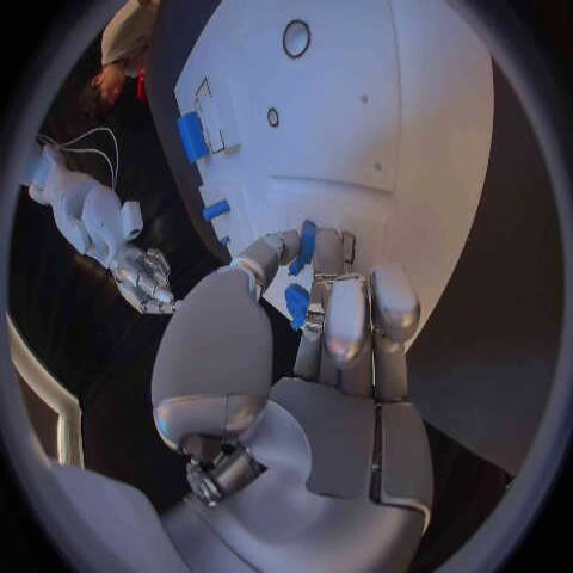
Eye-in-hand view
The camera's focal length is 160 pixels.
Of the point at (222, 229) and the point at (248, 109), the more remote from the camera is the point at (222, 229).
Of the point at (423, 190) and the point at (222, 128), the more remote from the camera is the point at (222, 128).
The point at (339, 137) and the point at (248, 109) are 91 mm apart.
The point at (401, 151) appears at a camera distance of 66 mm.
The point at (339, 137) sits 84 mm from the camera.
